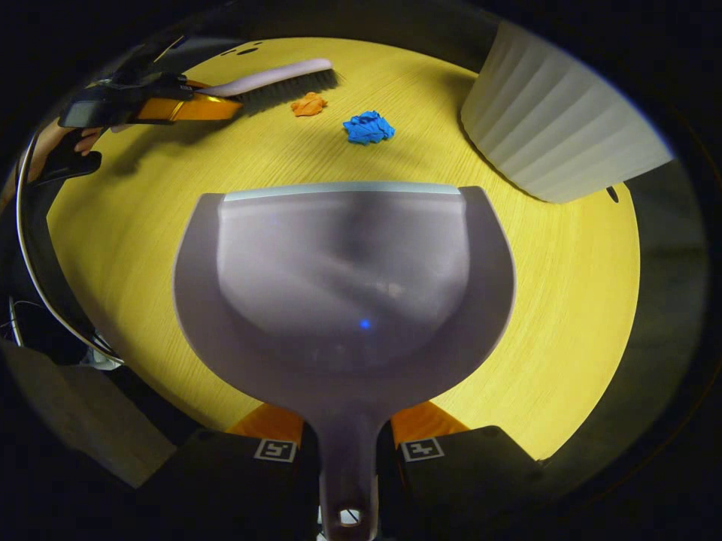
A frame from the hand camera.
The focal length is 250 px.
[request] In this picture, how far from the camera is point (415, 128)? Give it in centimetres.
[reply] 19.1
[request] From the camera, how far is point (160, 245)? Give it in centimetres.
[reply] 16.1
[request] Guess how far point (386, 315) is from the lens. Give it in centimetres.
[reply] 14.6
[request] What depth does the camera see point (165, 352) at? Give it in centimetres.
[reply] 14.8
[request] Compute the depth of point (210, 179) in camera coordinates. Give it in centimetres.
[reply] 17.1
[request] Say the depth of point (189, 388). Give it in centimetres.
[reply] 14.4
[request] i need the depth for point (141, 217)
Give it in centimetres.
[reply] 16.2
